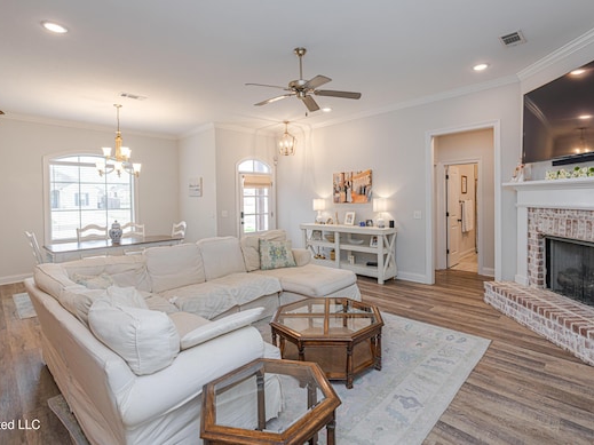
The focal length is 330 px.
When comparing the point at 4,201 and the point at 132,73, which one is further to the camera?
the point at 4,201

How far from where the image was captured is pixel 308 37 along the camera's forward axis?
317 centimetres

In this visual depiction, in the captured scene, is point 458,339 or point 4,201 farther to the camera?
point 4,201

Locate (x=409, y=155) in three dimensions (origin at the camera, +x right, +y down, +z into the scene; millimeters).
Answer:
(1807, -1081, 5232)

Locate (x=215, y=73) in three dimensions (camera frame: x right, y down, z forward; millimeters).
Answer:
(-977, -1810, 4104)

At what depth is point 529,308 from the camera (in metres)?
3.28

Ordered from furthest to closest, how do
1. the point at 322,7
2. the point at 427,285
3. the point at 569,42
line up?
the point at 427,285
the point at 569,42
the point at 322,7

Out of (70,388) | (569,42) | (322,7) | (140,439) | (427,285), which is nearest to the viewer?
(140,439)

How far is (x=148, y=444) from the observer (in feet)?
4.99

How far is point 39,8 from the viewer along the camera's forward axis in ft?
8.98

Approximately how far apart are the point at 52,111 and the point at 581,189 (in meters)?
7.51

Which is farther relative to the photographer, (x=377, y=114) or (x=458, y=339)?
(x=377, y=114)

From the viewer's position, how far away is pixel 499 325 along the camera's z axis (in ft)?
11.2

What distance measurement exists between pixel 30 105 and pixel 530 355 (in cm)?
735

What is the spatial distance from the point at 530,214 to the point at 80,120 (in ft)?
24.5

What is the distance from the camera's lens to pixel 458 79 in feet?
13.9

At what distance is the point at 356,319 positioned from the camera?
9.06 ft

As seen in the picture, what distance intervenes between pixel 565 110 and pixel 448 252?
3.47 m

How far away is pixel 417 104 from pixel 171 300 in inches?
174

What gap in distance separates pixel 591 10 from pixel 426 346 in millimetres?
3222

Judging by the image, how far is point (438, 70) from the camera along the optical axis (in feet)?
13.0

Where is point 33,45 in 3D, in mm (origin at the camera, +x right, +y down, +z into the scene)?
(-2544, -1722, 3374)

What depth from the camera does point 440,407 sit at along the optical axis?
6.87 ft
